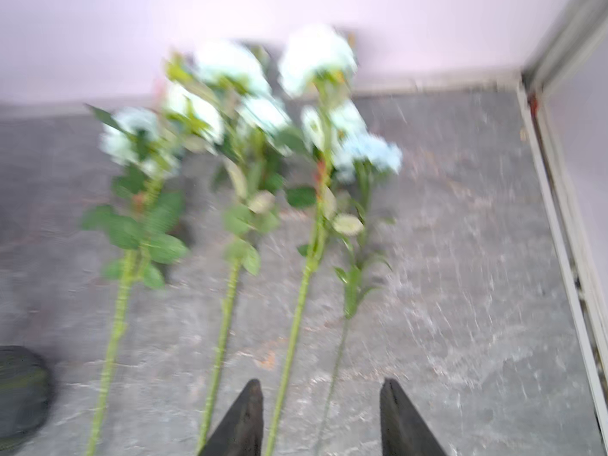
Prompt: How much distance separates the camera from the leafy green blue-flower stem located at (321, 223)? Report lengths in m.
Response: Approx. 0.31 m

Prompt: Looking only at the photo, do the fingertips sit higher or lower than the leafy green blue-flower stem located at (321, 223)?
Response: Lower

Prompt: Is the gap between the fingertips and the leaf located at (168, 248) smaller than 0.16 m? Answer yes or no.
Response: No

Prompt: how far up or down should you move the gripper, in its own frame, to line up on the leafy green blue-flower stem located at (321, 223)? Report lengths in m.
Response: 0.04 m down

